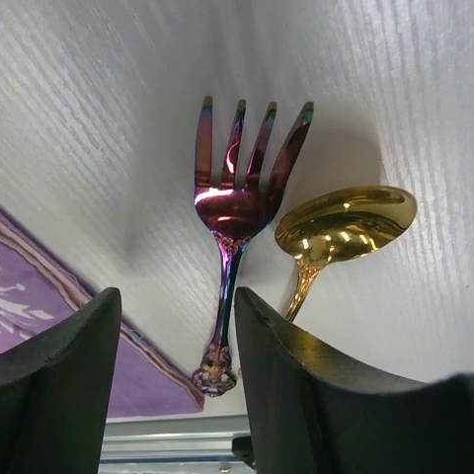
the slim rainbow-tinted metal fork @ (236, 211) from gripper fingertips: 1.9 inches
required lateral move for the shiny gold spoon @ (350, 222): right
